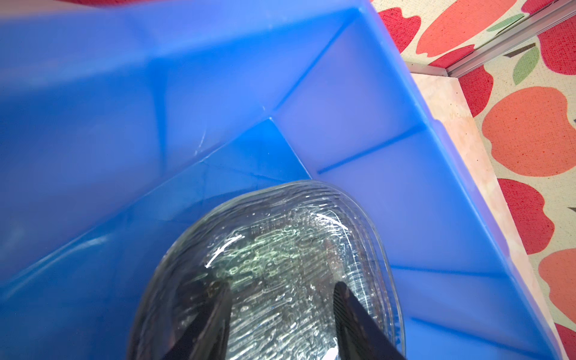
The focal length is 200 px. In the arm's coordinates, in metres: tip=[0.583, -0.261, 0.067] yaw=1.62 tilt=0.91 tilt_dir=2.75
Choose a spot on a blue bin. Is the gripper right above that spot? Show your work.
Blue bin: at (169, 106)
Going straight down, the gripper lands at: (271, 289)
Error right in the picture ≈ -0.056 m
Error up in the picture ≈ 0.056 m
Picture right, in the arm's axes = (cos(yaw), sin(yaw)) = (cos(1.62), sin(1.62)) = (-0.049, 0.999)
Picture up, in the arm's axes = (-sin(yaw), cos(yaw)) = (-0.999, -0.049)
Move = error right · picture right + error up · picture up = -0.056 · (-0.049, 0.999) + 0.056 · (-0.999, -0.049) = (-0.053, -0.059) m
Target = tip + move = (0.583, -0.261) + (-0.053, -0.059) = (0.530, -0.320) m
Length of the move = √((-0.053)² + (-0.059)²) = 0.079 m
Lined up (within 0.02 m)? 0.079 ≥ 0.02, so no
